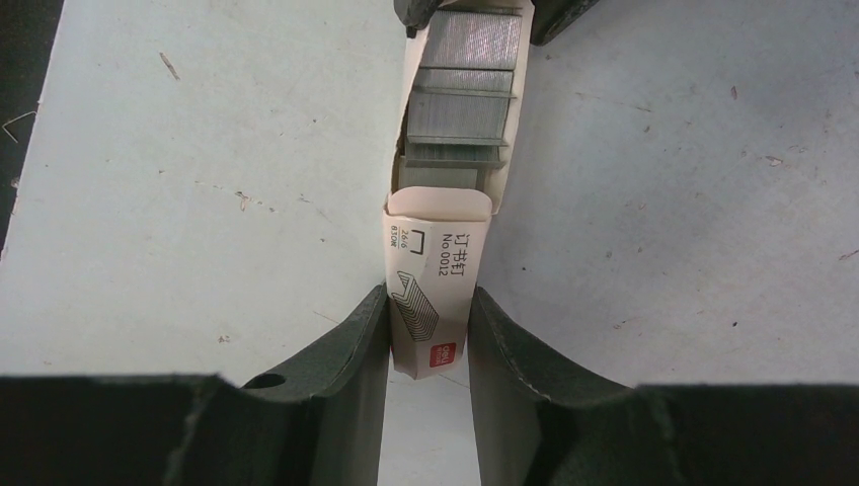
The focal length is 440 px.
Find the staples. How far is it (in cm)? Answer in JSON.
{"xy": [460, 101], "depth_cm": 10.9}
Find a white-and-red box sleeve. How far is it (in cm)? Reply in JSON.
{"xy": [434, 294], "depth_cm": 12.6}
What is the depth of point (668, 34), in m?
0.116
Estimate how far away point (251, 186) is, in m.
0.130
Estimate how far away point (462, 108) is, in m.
0.110
